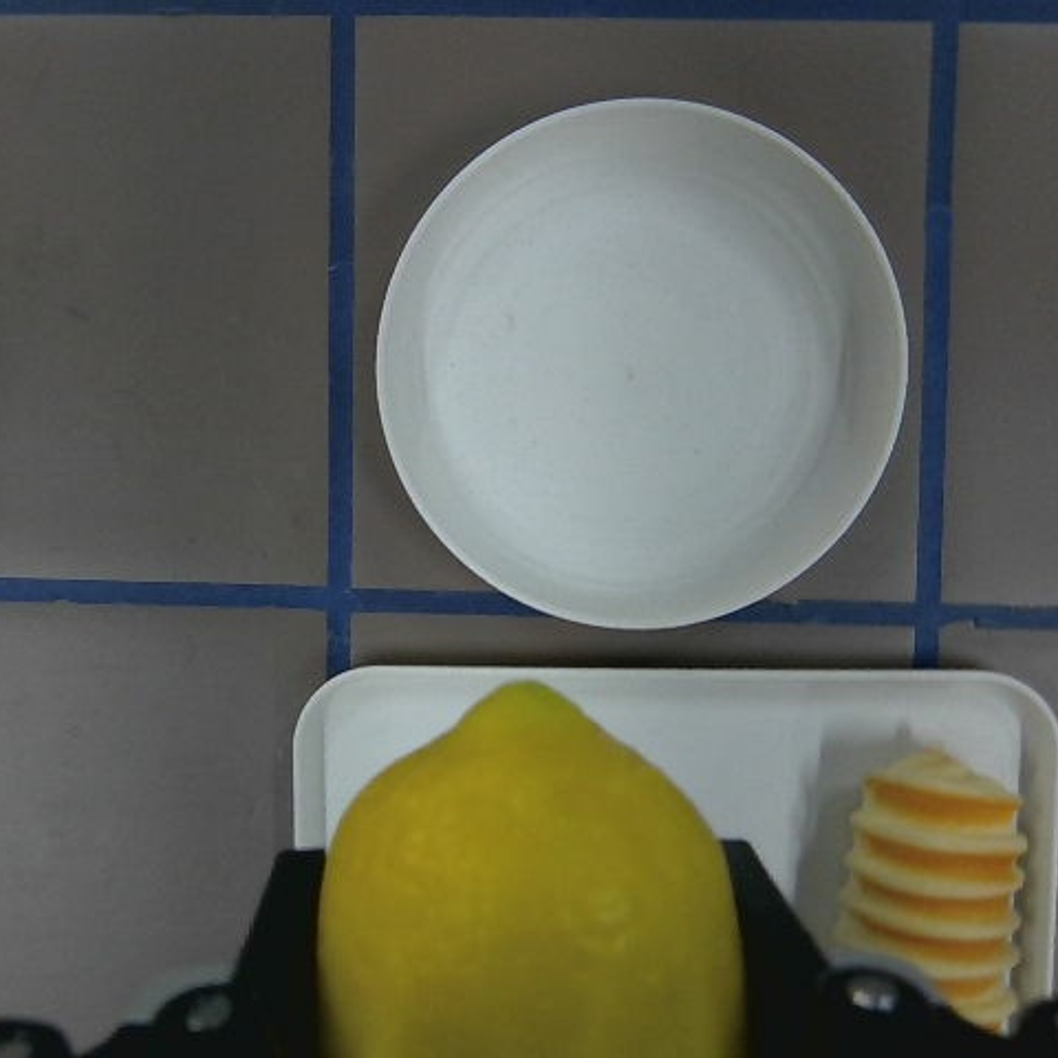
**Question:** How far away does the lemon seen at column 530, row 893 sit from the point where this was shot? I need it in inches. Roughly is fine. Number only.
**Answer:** 5

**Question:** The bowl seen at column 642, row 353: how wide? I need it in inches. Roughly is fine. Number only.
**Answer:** 8

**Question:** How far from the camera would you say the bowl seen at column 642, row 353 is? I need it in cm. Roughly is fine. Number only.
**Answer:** 41

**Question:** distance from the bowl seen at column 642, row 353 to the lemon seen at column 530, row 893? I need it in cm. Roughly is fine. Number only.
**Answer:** 31

